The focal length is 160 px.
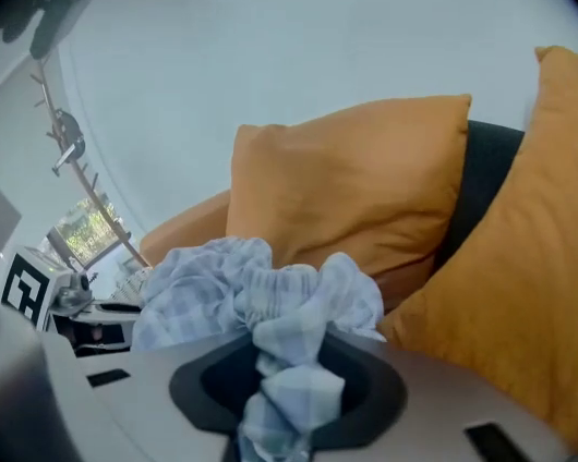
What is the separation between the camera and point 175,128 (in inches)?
34.82

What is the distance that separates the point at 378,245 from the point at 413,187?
8.4 cm

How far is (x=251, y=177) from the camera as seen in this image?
1.138 ft

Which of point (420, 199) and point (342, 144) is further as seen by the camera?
point (342, 144)

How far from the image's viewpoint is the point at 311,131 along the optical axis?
24.8 cm

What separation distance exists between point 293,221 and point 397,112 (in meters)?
0.218

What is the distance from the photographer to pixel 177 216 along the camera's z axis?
46.2 cm

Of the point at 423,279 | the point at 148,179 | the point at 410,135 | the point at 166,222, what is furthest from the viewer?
the point at 148,179

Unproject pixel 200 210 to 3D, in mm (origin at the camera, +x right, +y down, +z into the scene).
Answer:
(-272, -65, 471)

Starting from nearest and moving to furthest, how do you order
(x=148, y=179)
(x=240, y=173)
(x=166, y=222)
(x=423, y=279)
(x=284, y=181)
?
(x=423, y=279)
(x=284, y=181)
(x=240, y=173)
(x=166, y=222)
(x=148, y=179)

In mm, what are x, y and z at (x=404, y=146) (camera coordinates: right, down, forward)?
(136, -104, 164)

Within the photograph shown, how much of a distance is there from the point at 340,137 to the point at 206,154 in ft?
3.707

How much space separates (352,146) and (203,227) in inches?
17.54

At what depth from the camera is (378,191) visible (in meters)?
0.184

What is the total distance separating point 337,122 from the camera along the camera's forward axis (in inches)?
8.62

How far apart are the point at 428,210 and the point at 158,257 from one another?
63.1 centimetres

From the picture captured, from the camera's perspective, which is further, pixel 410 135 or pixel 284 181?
pixel 284 181

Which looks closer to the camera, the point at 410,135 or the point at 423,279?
the point at 410,135

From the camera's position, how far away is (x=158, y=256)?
421mm

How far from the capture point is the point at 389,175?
0.175 m

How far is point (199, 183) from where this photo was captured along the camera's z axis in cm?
111.0

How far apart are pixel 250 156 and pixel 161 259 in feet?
1.319

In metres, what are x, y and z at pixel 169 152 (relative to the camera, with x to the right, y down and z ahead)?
(-0.804, -0.553, 0.933)
